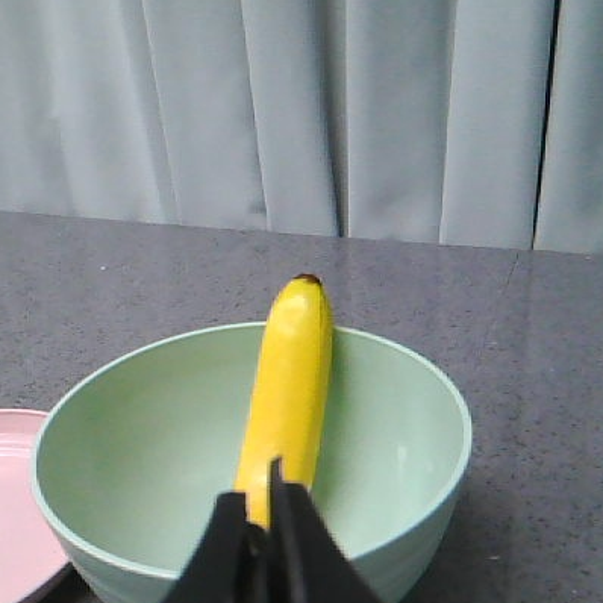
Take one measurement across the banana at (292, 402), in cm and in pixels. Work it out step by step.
True span ≈ 3.8 cm
Edges: (252, 395), (324, 408)
Span in the image = sqrt((324 - 252)^2 + (408 - 395)^2) = 73 px
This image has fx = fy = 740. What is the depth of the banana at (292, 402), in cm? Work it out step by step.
Distance = focal length * true span / span in the image = 740 * 3.8 / 73 = 38.5 cm
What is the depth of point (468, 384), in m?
0.534
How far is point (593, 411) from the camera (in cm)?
49.3
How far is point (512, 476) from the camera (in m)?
0.442
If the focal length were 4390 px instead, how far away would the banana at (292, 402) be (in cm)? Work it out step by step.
Distance = focal length * true span / span in the image = 4390 * 3.8 / 73 = 228.5 cm
